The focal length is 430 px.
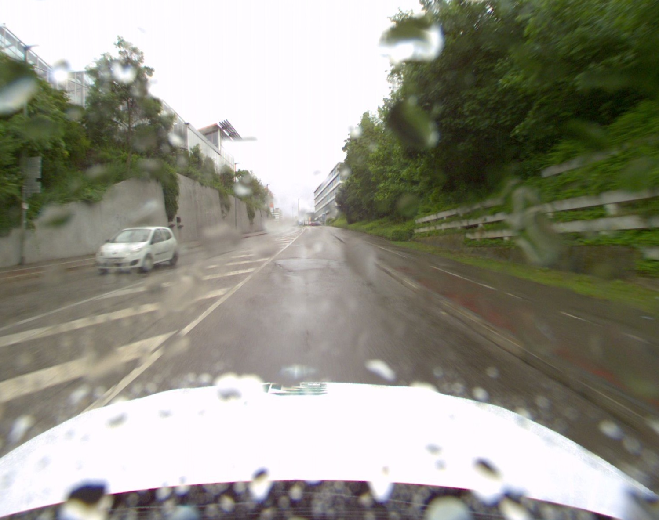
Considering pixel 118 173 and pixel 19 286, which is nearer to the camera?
pixel 19 286

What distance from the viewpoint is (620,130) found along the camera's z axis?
1027 cm

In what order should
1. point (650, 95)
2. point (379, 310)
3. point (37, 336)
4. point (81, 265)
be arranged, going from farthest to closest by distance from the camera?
1. point (81, 265)
2. point (650, 95)
3. point (379, 310)
4. point (37, 336)

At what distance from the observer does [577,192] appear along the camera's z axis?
11.2m

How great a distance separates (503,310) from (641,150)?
17.8 ft

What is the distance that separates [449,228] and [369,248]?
392 centimetres

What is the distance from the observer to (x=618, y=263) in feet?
30.7

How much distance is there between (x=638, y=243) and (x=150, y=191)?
25.2m

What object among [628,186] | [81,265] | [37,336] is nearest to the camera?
[37,336]

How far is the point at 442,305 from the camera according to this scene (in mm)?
7765

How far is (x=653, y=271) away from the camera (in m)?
8.43

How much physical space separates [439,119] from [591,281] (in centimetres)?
828

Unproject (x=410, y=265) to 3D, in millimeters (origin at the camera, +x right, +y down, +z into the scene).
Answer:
(2312, 132, 13053)

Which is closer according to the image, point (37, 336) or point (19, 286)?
point (37, 336)

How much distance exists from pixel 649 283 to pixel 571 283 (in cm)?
119

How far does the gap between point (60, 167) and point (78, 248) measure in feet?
12.3

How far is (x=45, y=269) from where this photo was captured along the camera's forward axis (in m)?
12.5

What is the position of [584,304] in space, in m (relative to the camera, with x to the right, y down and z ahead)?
(3.90, 0.64, 7.17)

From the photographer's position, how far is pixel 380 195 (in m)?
32.6

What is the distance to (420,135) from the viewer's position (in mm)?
18189

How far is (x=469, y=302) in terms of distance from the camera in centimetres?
742

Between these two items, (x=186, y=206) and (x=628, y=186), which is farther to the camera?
(x=186, y=206)

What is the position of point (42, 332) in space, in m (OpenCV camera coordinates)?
(-4.04, 1.00, 5.69)
